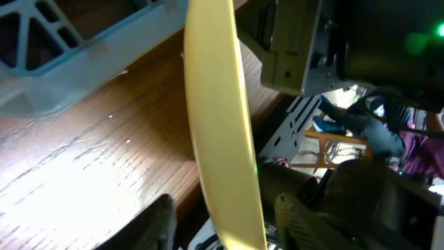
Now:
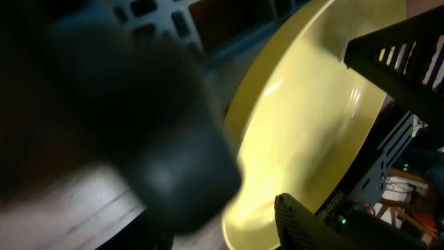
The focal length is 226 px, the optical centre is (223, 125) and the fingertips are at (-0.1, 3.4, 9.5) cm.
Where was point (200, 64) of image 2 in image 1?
[76, 46]
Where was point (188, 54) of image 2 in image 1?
[61, 37]
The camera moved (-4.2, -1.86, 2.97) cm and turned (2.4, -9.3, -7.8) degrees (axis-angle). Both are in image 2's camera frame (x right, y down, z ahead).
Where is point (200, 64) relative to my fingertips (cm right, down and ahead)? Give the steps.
Same point in image 1: (76, 46)
Lens distortion: small
With the camera's turn undone = (76, 46) rotated by (-2.4, 9.3, 7.8) degrees = (135, 47)
Shift in x = 135 - 200 = -65 px
Pixels from centre = 135 - 223 = -88 px
Depth = (focal length * move right - pixels from centre * move ahead) / shift = (226 * (-4.2) - (-88) * 2.97) / (-65) = (-949.2 - (-261.36)) / (-65) = -687.84 / (-65) = 10.6 cm
Right of the camera = (x - centre x) * depth / focal length = (200 - 223) * 10.6 / 226 = -1.1 cm
Down from the camera = (y - centre y) * depth / focal length = (64 - 125) * 10.6 / 226 = -2.9 cm
From the fingertips = (right, down, depth) - fingertips = (-1.1, -2.9, 10.6) - (-0.1, 3.4, 9.5) = (-1.0, -6.3, 1.1) cm
Between the fingers? no
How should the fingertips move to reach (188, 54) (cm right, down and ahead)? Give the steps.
Same point in image 1: (61, 37)
Lens distortion: small
With the camera's turn undone = (61, 37) rotated by (-2.4, 9.3, 7.8) degrees = (124, 38)
Shift in x = 124 - 188 = -64 px
Pixels from centre = 124 - 223 = -99 px
Depth = (focal length * move right - pixels from centre * move ahead) / shift = (226 * (-4.2) - (-99) * 2.97) / (-64) = (-949.2 - (-294.03)) / (-64) = -655.17 / (-64) = 10.2 cm
Right of the camera = (x - centre x) * depth / focal length = (188 - 223) * 10.2 / 226 = -1.6 cm
Down from the camera = (y - centre y) * depth / focal length = (54 - 125) * 10.2 / 226 = -3.2 cm
From the fingertips = (right, down, depth) - fingertips = (-1.6, -3.2, 10.2) - (-0.1, 3.4, 9.5) = (-1.5, -6.6, 0.7) cm
Between the fingers? no
